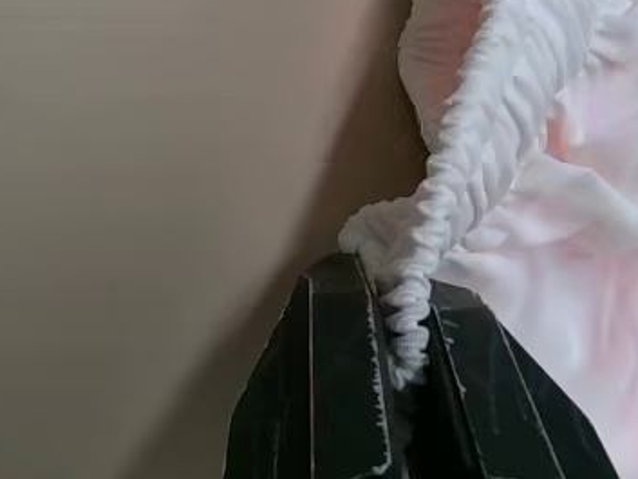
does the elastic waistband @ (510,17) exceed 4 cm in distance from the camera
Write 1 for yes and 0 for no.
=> 1
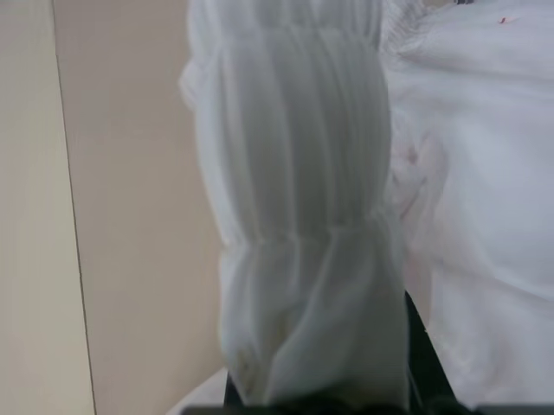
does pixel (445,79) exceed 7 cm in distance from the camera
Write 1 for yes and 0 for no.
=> 1
